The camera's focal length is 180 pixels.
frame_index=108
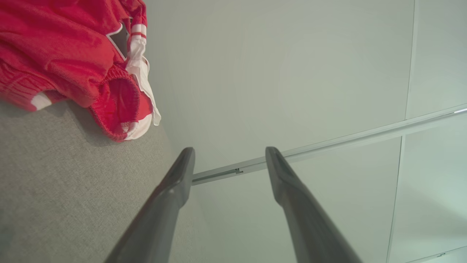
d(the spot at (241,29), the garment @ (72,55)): 0.588 m
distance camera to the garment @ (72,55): 0.139 m
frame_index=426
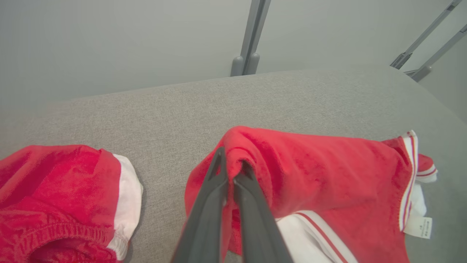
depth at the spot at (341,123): 0.321 m
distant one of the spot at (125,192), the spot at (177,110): the spot at (177,110)
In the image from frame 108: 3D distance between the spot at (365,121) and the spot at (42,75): 0.948 m
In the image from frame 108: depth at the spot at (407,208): 0.952 m
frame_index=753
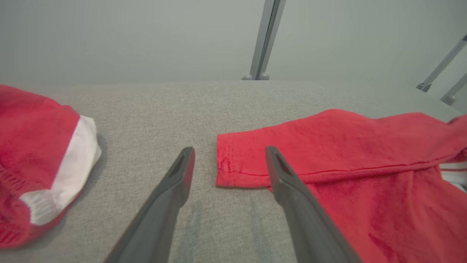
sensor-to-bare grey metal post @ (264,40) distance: 0.587 m
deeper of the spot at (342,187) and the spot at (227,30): the spot at (227,30)
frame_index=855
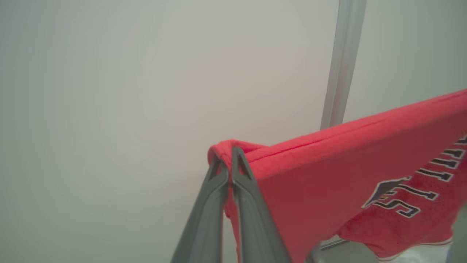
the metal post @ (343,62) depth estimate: 0.407 m
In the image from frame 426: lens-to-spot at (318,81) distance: 0.407 m
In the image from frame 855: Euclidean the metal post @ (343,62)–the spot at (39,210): 0.657 m
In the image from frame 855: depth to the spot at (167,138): 0.309 m
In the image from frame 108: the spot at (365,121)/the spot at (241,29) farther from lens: the spot at (365,121)
